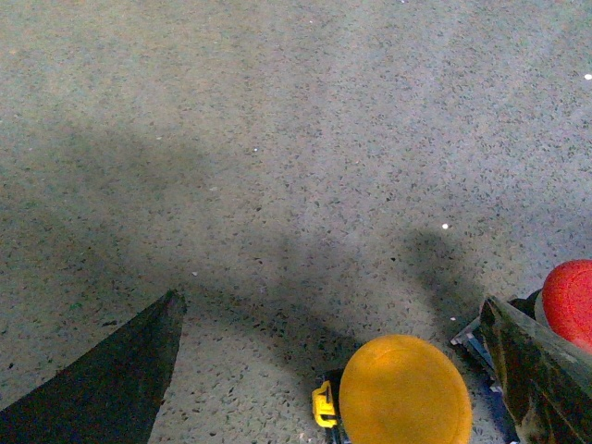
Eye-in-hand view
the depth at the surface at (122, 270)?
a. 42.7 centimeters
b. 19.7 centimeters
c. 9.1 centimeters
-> b
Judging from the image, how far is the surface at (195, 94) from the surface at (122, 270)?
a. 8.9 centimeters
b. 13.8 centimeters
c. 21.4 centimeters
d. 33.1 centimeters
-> b
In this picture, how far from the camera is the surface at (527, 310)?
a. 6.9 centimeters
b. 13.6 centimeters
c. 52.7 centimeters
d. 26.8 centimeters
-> b
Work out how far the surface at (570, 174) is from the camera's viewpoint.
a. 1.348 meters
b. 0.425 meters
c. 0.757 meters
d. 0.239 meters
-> d
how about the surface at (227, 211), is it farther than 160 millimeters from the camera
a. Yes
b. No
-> a
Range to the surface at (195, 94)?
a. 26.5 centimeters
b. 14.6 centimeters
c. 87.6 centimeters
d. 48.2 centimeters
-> a
